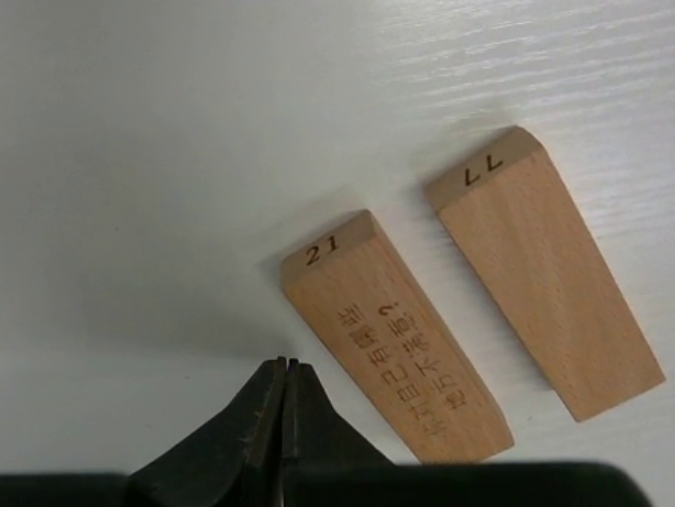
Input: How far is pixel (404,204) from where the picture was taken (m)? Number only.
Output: 0.137
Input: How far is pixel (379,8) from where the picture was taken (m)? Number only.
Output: 0.118
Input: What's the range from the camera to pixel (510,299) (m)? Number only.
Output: 0.134
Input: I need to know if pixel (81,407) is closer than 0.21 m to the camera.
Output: Yes.
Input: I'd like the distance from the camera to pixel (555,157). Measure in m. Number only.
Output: 0.134
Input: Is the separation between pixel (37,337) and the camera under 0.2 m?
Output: Yes.
